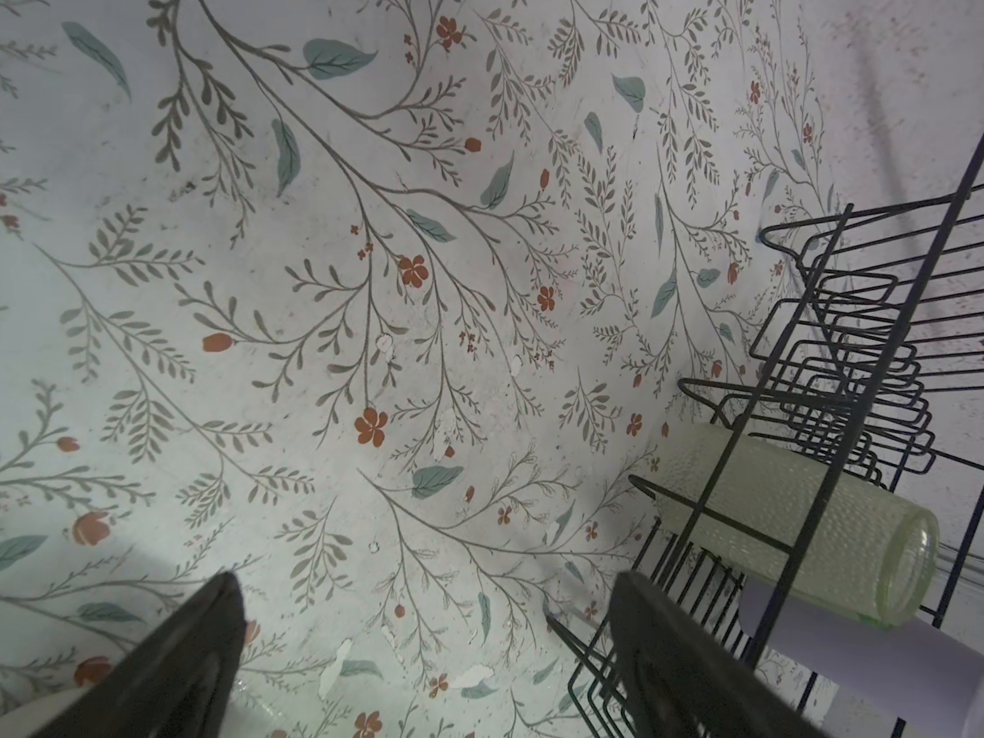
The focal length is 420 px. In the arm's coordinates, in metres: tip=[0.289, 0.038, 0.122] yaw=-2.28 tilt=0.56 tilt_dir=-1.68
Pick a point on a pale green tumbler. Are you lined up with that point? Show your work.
Pale green tumbler: pixel (872, 554)
Where the gripper would land: (309, 433)
Error right in the image ≈ 0.237 m
Error up in the image ≈ -0.056 m
Image right, in the arm's axes = (cos(yaw), sin(yaw)) = (cos(-2.28), sin(-2.28)) = (-0.651, -0.759)
Image up, in the arm's axes = (-sin(yaw), cos(yaw)) = (0.759, -0.651)
Move = error right × image right + error up × image up = 0.237 × (-0.651, -0.759) + (-0.056) × (0.759, -0.651) = (-0.197, -0.143) m
Goal = tip + move = (0.289, 0.038) + (-0.197, -0.143) = (0.092, -0.105) m
Length of the move = √((-0.197)² + (-0.143)²) = 0.243 m
Lined up (within 0.02 m)? 0.243 ≥ 0.02, so no
